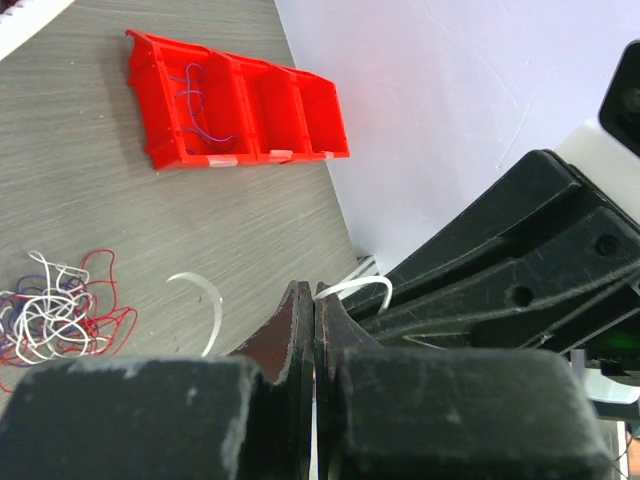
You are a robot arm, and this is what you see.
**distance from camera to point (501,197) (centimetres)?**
approx. 15.7 centimetres

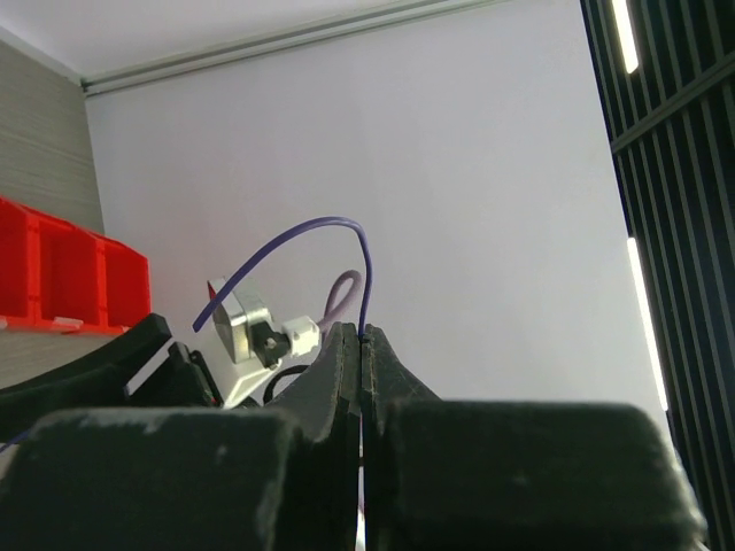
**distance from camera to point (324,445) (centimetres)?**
approx. 4.5 centimetres

